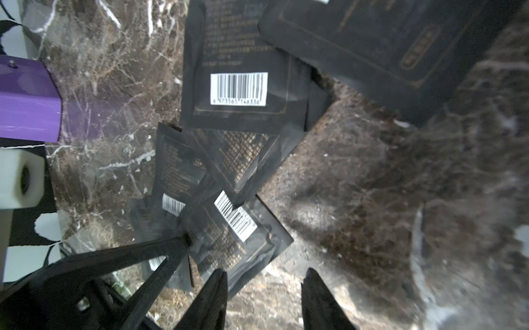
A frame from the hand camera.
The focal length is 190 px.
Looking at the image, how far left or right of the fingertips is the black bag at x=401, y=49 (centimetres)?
5.1 centimetres to the right.

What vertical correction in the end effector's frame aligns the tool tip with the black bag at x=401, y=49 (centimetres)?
9.4 centimetres up.

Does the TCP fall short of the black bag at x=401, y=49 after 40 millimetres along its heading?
No.

